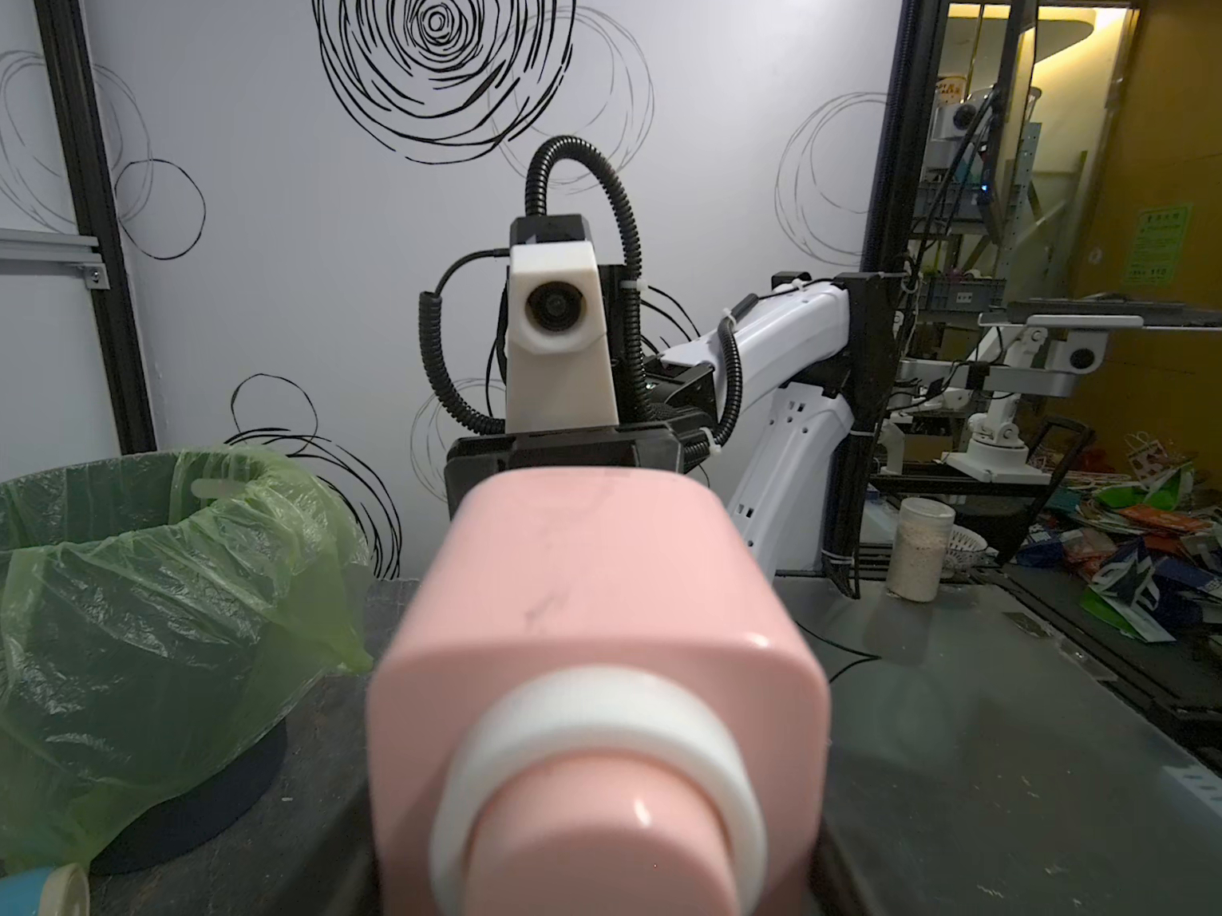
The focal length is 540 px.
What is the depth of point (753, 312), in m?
0.441
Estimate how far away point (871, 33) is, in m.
0.649
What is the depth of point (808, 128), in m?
0.674
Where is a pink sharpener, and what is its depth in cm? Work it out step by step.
Position in the image: (598, 698)
Opposite edges: (369, 691), (828, 691)
Size in the image = 828 - 369 = 459 px
Real size: about 5.5 cm
Depth = focal length * real size / size in the image = 540 * 5.5 / 459 = 6.5 cm
